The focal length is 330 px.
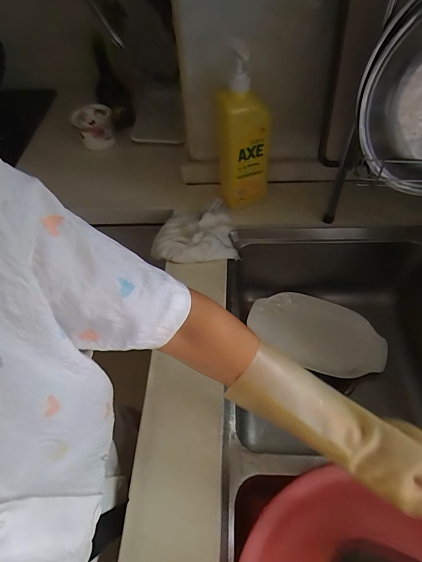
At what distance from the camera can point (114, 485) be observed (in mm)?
437

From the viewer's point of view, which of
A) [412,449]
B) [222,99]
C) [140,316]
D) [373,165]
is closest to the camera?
[140,316]

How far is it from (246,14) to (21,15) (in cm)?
50.9

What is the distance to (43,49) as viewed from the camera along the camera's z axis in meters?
0.821

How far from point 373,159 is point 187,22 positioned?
0.401 meters

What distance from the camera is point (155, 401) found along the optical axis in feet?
1.548

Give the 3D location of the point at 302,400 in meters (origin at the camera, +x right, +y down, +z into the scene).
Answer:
(0.091, 0.119, 0.330)

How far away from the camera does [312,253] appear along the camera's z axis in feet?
2.328

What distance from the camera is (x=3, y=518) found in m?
0.234

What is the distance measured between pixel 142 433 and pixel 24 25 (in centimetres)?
92.9

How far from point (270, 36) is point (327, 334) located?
673 mm

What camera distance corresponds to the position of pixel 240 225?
0.675 meters

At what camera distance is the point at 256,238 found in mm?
689

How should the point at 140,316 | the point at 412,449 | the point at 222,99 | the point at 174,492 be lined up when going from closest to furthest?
the point at 140,316 → the point at 412,449 → the point at 174,492 → the point at 222,99

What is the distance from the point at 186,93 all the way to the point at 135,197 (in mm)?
294

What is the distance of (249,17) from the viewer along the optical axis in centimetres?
75.6

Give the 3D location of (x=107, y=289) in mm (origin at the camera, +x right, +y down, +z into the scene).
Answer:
(-78, 7, 251)

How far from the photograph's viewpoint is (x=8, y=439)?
0.237 meters

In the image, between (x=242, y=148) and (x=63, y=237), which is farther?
(x=242, y=148)

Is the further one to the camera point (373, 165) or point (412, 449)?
point (373, 165)

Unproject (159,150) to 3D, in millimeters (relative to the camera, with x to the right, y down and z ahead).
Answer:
(-124, -315, 819)

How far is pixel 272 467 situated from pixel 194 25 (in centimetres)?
70.9

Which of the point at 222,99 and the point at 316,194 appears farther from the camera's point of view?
the point at 316,194
